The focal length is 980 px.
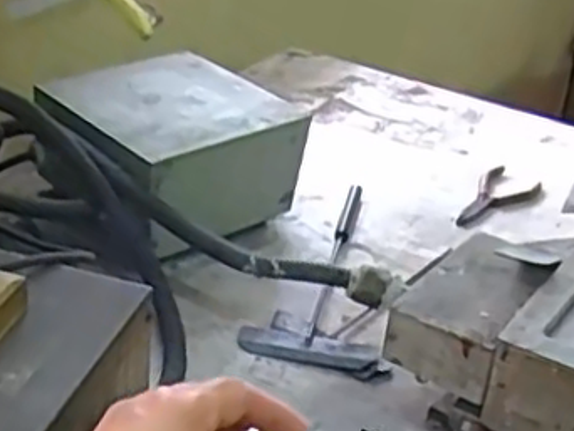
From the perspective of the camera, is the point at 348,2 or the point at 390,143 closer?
the point at 390,143

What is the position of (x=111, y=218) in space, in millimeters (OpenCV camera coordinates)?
(-133, 2, 737)

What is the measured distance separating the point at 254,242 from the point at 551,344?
313mm

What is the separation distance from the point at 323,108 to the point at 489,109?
182 mm

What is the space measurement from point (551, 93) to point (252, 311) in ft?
5.88

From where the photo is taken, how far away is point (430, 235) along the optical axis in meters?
0.85

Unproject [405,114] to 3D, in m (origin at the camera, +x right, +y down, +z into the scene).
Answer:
(0.127, -0.109, 1.077)

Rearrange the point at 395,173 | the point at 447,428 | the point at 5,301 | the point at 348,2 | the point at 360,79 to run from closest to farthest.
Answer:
the point at 5,301
the point at 447,428
the point at 395,173
the point at 360,79
the point at 348,2

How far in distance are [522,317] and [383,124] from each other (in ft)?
1.61

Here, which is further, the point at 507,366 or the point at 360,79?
the point at 360,79

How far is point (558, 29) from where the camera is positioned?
2.26 metres

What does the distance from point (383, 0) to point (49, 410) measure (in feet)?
4.16

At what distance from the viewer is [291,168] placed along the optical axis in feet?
2.67

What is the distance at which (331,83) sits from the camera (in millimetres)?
1128

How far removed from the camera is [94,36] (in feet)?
3.37

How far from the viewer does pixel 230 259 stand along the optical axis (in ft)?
2.28

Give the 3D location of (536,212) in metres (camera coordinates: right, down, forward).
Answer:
(0.224, -0.003, 0.905)

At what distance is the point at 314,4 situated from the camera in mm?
1494

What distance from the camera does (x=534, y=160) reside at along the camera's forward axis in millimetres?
986

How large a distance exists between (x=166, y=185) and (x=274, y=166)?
0.10 metres

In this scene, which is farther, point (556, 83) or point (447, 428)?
point (556, 83)

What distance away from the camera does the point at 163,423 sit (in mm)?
344

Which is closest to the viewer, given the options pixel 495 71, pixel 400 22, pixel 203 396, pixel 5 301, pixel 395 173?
pixel 203 396
